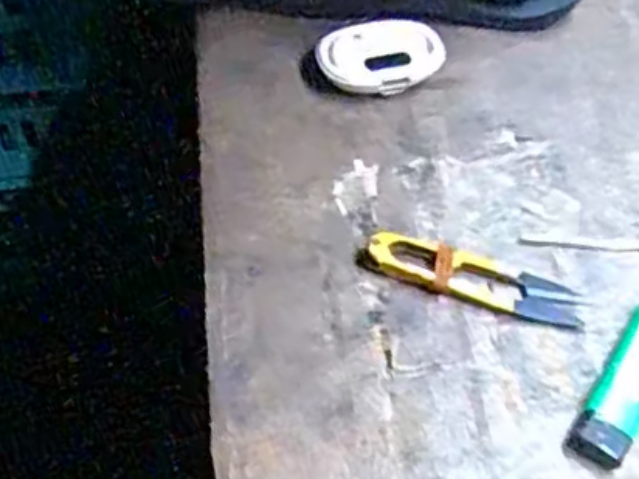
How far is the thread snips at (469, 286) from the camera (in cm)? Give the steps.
Edges: (358, 251), (583, 325)
Real size ~ 10.6 cm
Apparent size = sqrt((583 - 358)**2 + (325 - 251)**2) = 237 px
Focal length ~ 860 px
Distance = focal length * real size / apparent size = 860 * 10.6 / 237 = 38.5 cm
